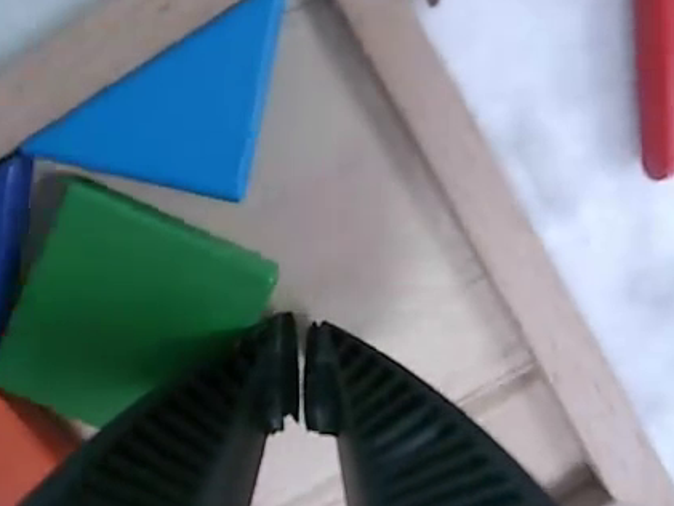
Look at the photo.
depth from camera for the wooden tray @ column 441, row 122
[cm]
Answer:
~11.4 cm
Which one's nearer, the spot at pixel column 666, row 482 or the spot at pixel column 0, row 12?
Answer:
the spot at pixel column 0, row 12
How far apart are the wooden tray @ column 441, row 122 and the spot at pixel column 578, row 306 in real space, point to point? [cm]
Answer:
~4.0 cm
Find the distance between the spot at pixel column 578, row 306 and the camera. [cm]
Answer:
~12.4 cm
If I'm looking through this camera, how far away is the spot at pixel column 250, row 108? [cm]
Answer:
~11.0 cm
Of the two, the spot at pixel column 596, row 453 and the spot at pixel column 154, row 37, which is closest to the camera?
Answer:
the spot at pixel column 154, row 37
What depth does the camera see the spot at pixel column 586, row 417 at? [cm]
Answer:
~12.7 cm
